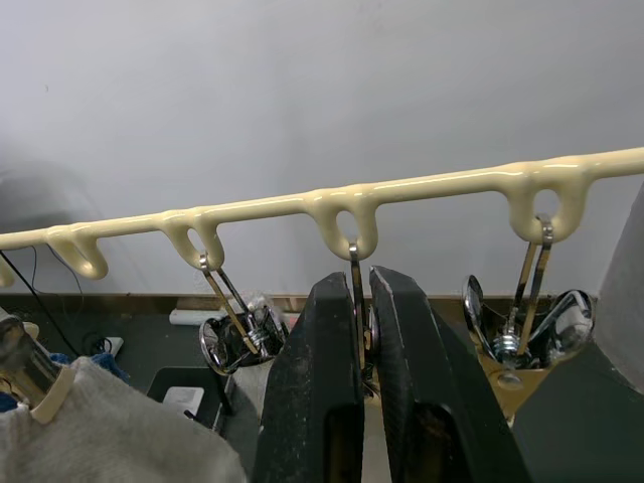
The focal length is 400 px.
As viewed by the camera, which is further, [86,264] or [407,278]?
[86,264]

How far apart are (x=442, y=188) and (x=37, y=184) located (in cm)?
108.2

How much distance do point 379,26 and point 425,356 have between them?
64.6cm

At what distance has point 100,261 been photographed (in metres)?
0.13

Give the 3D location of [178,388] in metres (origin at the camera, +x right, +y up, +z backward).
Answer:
(-0.332, -0.333, -0.879)

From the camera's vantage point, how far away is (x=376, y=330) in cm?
8.2

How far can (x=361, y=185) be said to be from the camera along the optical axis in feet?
0.37

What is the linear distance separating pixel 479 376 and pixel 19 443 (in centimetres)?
24.5

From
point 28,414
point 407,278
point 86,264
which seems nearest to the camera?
point 407,278

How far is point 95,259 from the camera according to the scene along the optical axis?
0.435 ft

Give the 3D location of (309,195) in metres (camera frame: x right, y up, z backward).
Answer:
(-0.005, 0.014, -0.119)

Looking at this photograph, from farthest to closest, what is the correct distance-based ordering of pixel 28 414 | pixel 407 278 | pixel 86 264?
pixel 28 414, pixel 86 264, pixel 407 278

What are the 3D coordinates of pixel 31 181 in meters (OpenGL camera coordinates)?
(-0.693, 0.141, -0.910)

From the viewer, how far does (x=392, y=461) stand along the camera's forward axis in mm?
69

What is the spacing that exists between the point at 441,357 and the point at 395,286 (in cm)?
2.2

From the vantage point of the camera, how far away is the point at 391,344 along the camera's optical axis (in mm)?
72

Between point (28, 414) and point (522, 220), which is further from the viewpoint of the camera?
point (28, 414)

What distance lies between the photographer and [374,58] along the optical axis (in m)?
0.63

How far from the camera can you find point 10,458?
7.80 inches

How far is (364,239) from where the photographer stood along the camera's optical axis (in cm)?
11.7

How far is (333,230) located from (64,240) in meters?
0.09

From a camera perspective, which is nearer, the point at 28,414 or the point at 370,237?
the point at 370,237

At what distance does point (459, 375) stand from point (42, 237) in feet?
0.47
